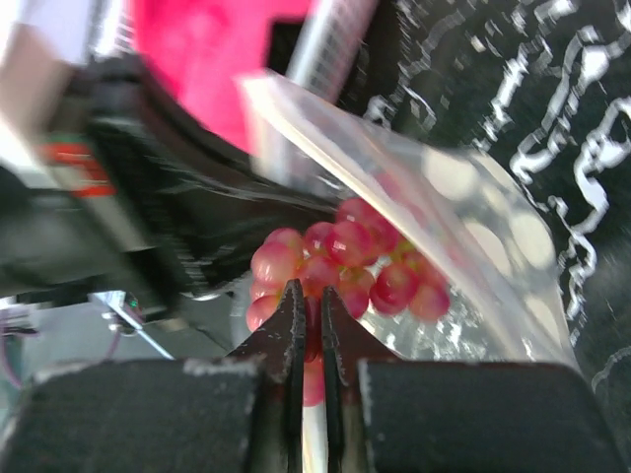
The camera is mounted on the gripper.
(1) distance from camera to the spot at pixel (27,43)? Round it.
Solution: 0.11 meters from the camera.
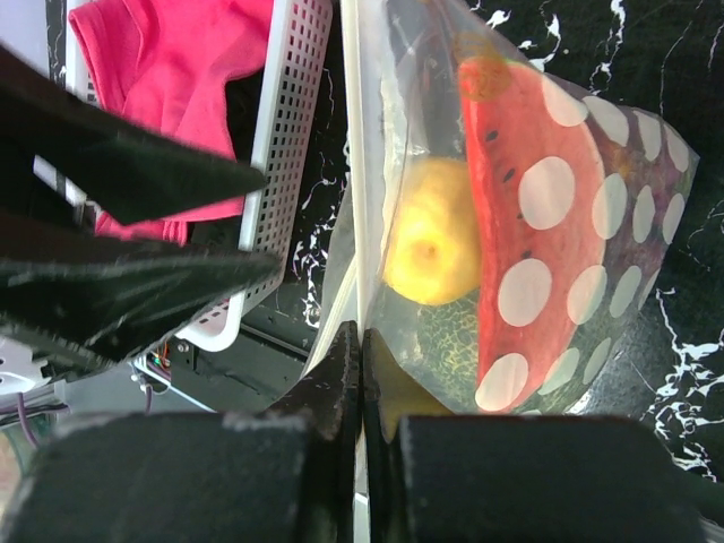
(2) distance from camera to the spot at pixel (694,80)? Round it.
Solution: 0.27 meters from the camera.
